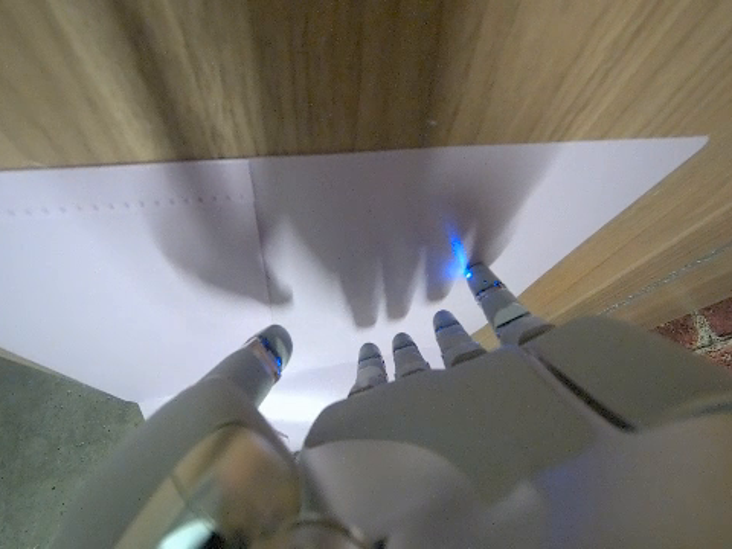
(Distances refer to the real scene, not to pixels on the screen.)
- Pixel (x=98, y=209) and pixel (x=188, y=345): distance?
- roughly 10.9 centimetres
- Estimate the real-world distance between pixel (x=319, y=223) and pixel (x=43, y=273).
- roughly 9.5 centimetres
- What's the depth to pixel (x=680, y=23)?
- roughly 9.1 centimetres
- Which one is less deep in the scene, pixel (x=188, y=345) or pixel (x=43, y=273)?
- pixel (x=43, y=273)
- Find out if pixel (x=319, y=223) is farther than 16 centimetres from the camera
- no
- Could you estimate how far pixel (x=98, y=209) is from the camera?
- roughly 9.3 centimetres
